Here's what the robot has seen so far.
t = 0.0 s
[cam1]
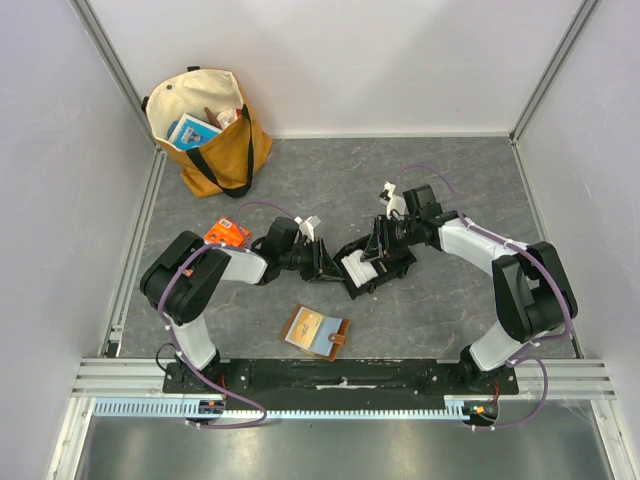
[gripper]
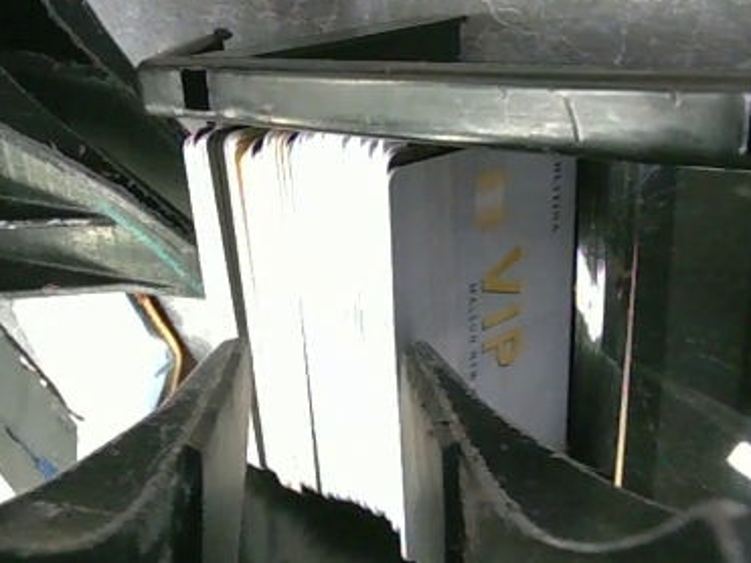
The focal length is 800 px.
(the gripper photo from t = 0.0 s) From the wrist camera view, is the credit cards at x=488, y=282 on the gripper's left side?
No

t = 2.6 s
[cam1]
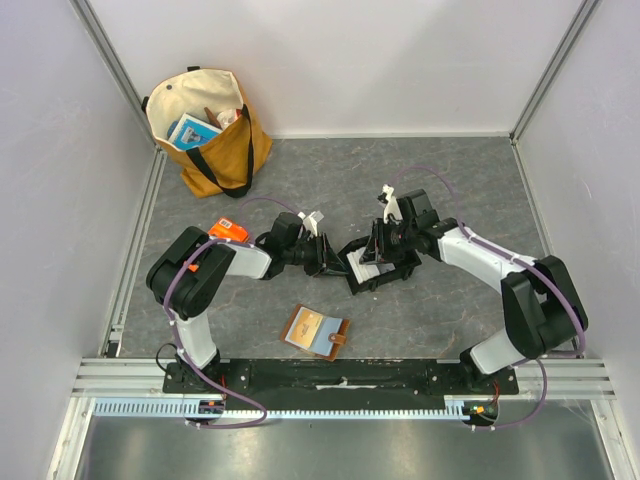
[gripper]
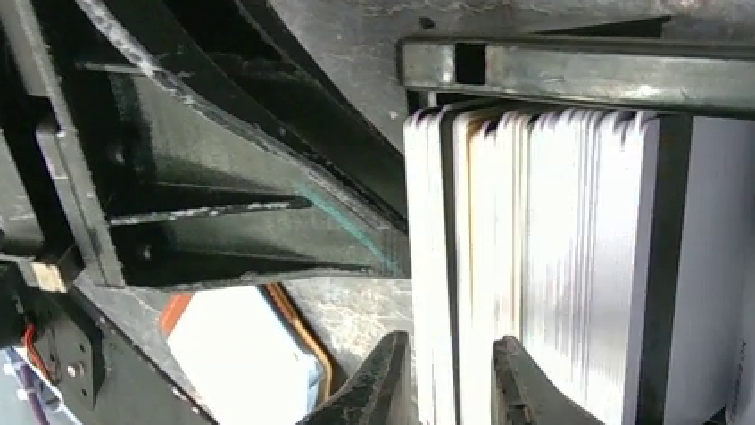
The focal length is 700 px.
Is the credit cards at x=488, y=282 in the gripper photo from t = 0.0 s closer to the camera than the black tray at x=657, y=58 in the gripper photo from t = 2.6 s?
No

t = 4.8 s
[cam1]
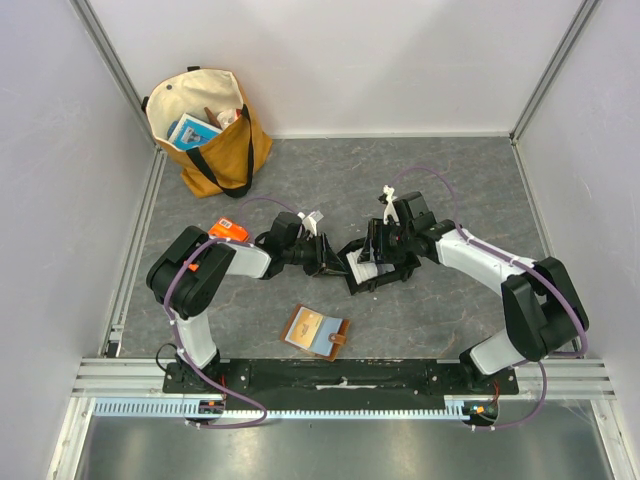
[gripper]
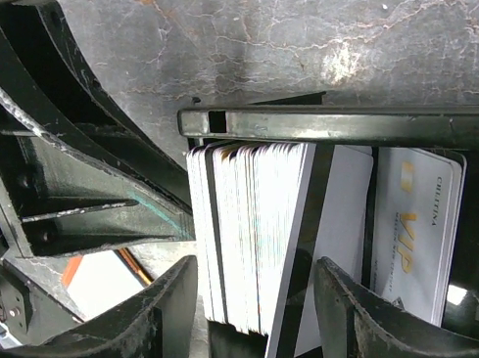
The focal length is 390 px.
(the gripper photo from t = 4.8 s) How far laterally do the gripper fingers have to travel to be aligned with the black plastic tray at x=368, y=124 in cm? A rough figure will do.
3cm to the right

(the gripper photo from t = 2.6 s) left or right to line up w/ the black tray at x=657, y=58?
Right

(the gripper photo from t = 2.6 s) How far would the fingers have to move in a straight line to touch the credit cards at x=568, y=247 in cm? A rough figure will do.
Around 3cm

